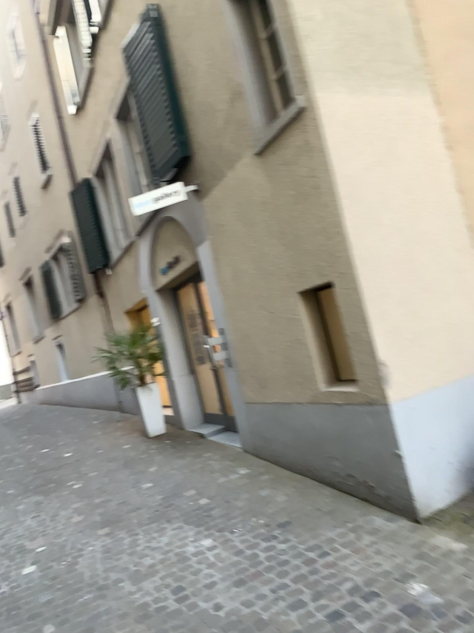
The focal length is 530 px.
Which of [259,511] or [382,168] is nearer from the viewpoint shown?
[382,168]

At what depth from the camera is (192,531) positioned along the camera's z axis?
3676mm

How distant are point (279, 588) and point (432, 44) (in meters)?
3.67

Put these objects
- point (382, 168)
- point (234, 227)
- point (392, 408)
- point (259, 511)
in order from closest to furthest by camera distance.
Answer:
point (392, 408) < point (382, 168) < point (259, 511) < point (234, 227)

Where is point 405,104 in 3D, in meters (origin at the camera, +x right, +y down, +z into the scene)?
(1.15, -1.45, 3.66)

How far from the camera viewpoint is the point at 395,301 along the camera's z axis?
3.35 metres

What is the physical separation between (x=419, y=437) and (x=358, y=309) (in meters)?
0.88

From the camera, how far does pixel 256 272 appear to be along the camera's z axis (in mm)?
4480

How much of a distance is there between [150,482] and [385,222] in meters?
3.21

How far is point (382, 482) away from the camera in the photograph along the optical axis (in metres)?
3.41

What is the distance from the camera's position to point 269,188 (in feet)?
13.2

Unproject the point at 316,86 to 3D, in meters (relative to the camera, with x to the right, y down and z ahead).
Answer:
(0.49, -1.44, 3.35)

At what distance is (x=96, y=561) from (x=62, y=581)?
25cm

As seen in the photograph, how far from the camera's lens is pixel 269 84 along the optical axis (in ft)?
13.4

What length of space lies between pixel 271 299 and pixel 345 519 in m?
1.75

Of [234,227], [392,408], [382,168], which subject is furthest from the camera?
[234,227]

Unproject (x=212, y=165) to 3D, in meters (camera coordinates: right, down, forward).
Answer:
(-0.24, -1.37, 4.89)

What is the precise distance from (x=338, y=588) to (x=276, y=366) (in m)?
2.04

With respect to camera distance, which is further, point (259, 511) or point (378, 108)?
point (259, 511)

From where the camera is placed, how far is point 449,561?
2.68 m

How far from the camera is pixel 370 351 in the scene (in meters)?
3.29

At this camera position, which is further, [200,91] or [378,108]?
[200,91]

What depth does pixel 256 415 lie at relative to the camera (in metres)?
4.96
